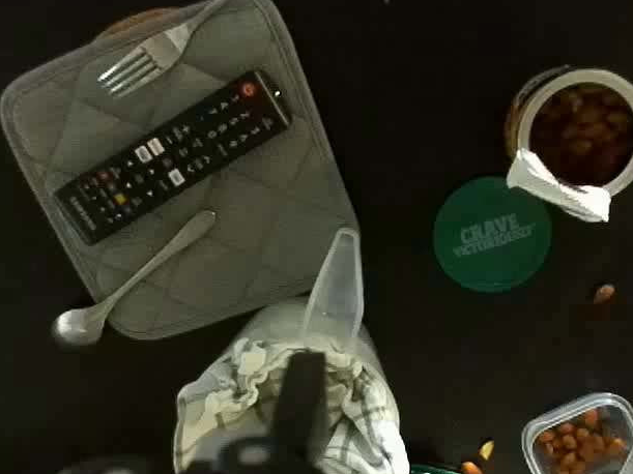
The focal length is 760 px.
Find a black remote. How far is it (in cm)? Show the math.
Location: (237, 116)
Opposite edges: (71, 220), (280, 92)
Apparent size = sqrt((280 - 71)^2 + (220 - 92)^2) = 245 px
Physical size: about 17.0 cm
Distance = focal length * physical size / apparent size = 760 * 17.0 / 245 = 52.7 cm
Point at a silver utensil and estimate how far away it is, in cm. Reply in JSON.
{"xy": [76, 328], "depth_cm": 57.4}
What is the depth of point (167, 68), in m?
0.51
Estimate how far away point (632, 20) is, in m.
0.52
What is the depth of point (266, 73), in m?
0.51
